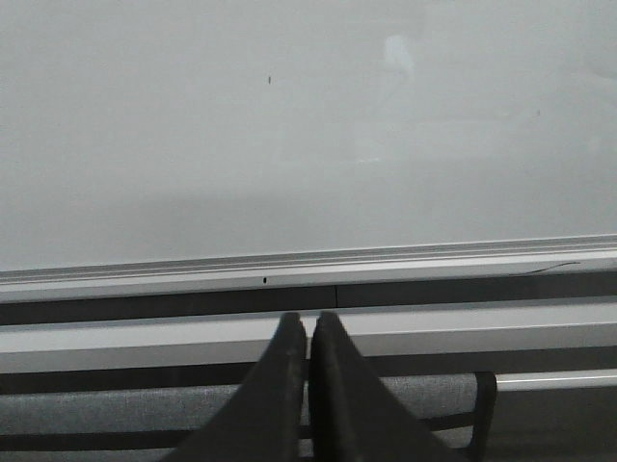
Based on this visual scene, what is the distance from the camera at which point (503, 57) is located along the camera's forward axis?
234mm

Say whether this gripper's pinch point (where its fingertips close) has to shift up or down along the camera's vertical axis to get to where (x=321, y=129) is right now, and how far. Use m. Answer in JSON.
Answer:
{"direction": "up", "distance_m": 0.077}

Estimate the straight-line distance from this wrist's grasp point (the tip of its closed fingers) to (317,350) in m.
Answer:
0.022

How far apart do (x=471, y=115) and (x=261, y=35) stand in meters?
0.114

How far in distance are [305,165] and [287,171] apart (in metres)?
0.011

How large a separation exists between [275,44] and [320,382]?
0.180 meters

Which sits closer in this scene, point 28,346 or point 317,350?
point 317,350

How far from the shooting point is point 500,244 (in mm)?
266

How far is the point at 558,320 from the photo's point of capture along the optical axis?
26.2cm

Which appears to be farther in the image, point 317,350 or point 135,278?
point 135,278

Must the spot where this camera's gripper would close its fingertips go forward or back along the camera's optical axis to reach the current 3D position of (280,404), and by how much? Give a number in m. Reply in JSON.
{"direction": "back", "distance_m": 0.042}

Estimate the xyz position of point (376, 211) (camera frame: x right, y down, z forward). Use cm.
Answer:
(3.9, 0.0, 27.5)

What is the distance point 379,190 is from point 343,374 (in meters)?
0.193

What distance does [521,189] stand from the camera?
26.8 centimetres

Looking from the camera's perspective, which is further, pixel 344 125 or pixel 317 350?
pixel 344 125

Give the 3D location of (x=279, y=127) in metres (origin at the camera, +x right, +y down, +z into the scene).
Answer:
(-0.016, -0.044, 0.250)

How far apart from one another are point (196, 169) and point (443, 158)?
0.135 meters

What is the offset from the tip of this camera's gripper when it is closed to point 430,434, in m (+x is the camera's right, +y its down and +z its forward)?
(0.018, -0.001, -0.048)

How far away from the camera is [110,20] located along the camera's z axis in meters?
0.219

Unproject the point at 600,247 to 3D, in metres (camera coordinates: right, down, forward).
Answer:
(0.158, 0.020, 0.261)

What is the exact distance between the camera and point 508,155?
0.851ft

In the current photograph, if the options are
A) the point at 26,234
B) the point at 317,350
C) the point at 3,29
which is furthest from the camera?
the point at 26,234

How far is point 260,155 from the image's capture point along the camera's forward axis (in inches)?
10.16

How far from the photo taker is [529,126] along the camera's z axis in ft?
0.829

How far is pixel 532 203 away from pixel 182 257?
20.6cm

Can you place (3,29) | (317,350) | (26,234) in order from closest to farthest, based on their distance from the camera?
1. (317,350)
2. (3,29)
3. (26,234)

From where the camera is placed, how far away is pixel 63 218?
0.273m
